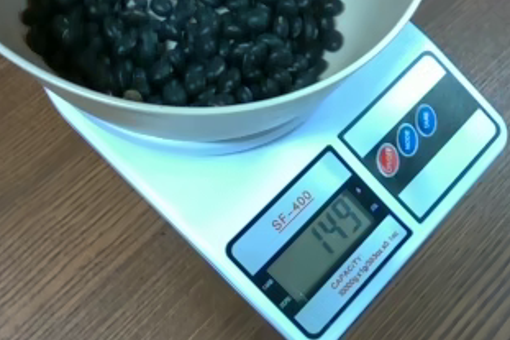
Would you mind estimating how wide the display at column 328, row 238 is? (in centimeters) Return JSON. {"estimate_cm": 2.1}
